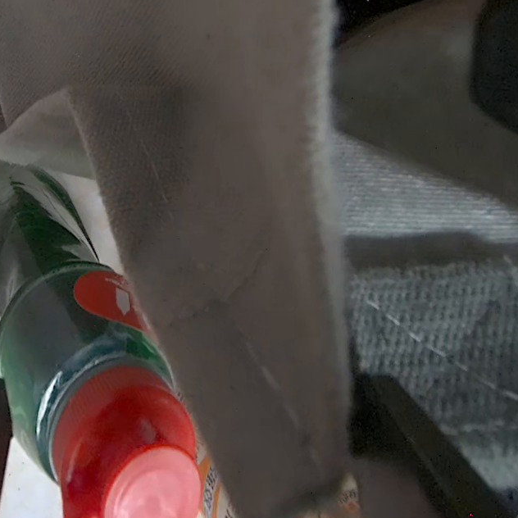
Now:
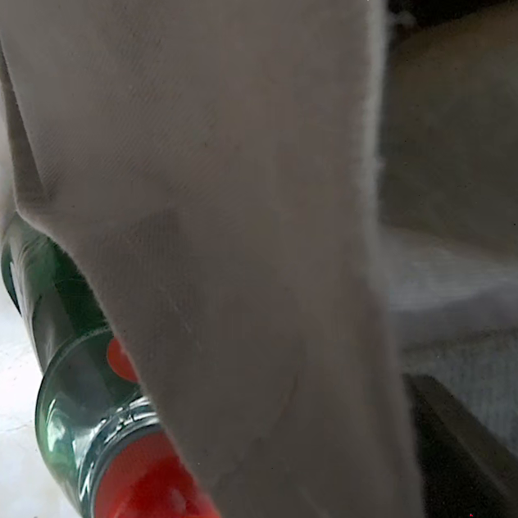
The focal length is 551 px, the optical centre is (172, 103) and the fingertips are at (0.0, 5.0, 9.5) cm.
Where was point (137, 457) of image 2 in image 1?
[103, 388]
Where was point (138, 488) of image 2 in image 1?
[102, 418]
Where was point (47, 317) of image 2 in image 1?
[10, 259]
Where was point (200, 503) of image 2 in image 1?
[168, 430]
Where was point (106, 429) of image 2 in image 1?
[71, 367]
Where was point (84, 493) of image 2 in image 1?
[41, 432]
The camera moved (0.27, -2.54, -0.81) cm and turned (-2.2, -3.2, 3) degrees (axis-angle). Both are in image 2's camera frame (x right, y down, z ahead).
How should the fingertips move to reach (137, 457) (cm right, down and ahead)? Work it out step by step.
Same point in image 1: (103, 388)
Lens distortion: small
Without the rotation = (103, 388) rotated by (2.2, 3.2, -3) degrees = (149, 363)
Parallax in y = 363 − 457 = -94 px
Pixels from centre = 363 − 103 = 260 px
Depth = (focal length × move down − pixels from centre × move ahead) ÷ parallax = (551 × (-2.54) − 260 × (-0.81)) ÷ (-94) = (-1399.54 − (-210.6)) ÷ (-94) = -1188.94 ÷ (-94) = 12.6 cm
Right of the camera ≈ -0.8 cm
Down from the camera ≈ 7.6 cm
Offset = (right, down, depth) − fingertips = (-0.8, 7.6, 12.6) − (0.0, 5.0, 9.5) = (-0.8, 2.6, 3.1) cm
Between the fingers? no
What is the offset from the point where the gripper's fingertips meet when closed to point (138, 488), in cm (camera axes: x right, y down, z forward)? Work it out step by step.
Same point in image 1: (102, 418)
Lens distortion: small
Without the rotation = (102, 418) rotated by (2.2, 3.2, -3) degrees = (150, 391)
Parallax in y = 391 − 488 = -97 px
Pixels from centre = 391 − 103 = 288 px
Depth = (focal length × move down − pixels from centre × move ahead) ÷ parallax = (551 × (-2.54) − 288 × (-0.81)) ÷ (-97) = (-1399.54 − (-233.28)) ÷ (-97) = -1166.26 ÷ (-97) = 12.0 cm
Right of the camera ≈ -0.8 cm
Down from the camera ≈ 7.9 cm
Offset = (right, down, depth) − fingertips = (-0.8, 7.9, 12.0) − (0.0, 5.0, 9.5) = (-0.8, 2.9, 2.5) cm
Between the fingers? no
